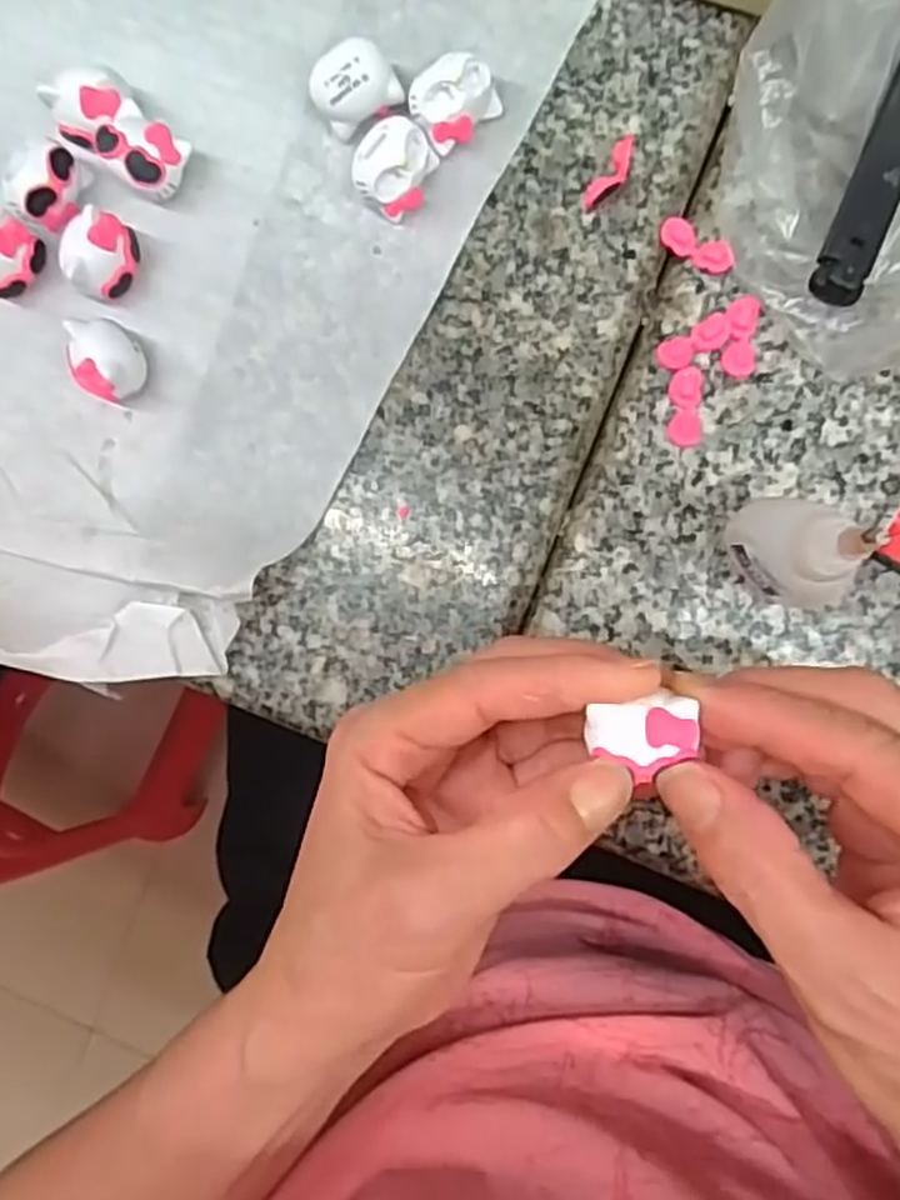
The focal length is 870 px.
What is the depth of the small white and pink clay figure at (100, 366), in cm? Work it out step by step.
Edges: (67, 361), (147, 361)
Real span ≈ 2.6 cm
Apparent span = 147 - 67 = 80 px
Depth = focal length × real span / apparent span = 870 × 2.6 / 80 = 28.3 cm
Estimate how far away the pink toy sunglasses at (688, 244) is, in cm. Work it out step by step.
Edges: (660, 227), (732, 268)
Real span ≈ 2.6 cm
Apparent span = √((732 - 660)² + (268 - 227)²) = 83 px
Depth = focal length × real span / apparent span = 870 × 2.6 / 83 = 27.3 cm
